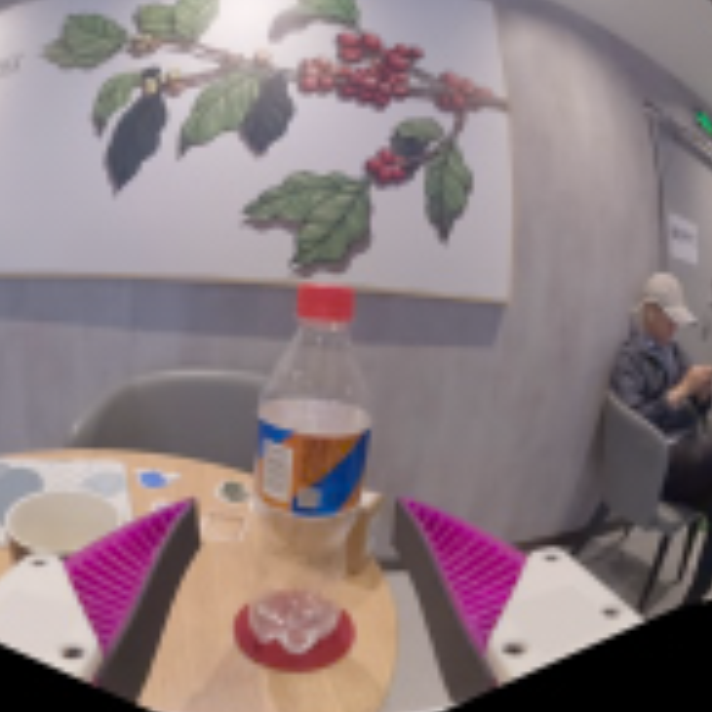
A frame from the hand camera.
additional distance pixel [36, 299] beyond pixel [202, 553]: 0.8 meters
